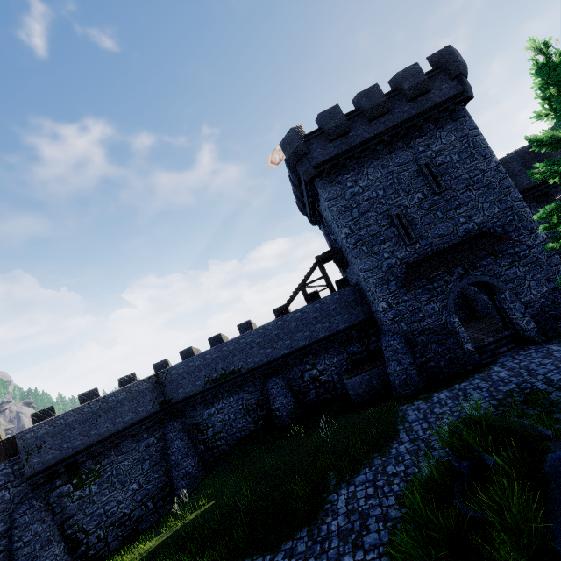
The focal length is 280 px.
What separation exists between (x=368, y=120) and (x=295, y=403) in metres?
18.8

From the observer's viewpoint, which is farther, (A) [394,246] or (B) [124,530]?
(B) [124,530]

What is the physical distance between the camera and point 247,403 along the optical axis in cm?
2062

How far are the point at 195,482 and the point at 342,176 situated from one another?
73.6 feet

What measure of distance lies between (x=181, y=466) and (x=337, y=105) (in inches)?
1010

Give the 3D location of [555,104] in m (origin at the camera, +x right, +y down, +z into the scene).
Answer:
(8.19, -5.24, 8.36)

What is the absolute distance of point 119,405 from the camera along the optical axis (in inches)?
770

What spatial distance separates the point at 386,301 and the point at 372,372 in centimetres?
454

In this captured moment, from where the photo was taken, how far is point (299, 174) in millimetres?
19859

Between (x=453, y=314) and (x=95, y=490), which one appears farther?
(x=95, y=490)

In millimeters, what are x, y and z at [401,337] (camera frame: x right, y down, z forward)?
(6918, 3222, 15984)

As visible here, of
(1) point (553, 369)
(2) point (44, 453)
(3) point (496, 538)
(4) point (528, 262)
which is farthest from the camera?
(2) point (44, 453)

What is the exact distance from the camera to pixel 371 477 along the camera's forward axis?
9.52m

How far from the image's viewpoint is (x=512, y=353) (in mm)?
14547

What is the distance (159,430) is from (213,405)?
4235 millimetres

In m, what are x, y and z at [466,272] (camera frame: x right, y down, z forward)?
(10.54, -0.47, 15.88)

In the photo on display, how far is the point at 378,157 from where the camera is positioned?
1709 centimetres

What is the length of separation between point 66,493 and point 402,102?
31.2 m

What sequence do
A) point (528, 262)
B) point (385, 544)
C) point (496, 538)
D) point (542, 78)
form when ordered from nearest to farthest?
point (496, 538) < point (385, 544) < point (542, 78) < point (528, 262)

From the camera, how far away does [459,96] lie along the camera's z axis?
1652cm

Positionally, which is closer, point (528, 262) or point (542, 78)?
point (542, 78)

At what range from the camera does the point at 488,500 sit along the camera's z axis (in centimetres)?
486

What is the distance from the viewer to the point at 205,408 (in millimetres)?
21062
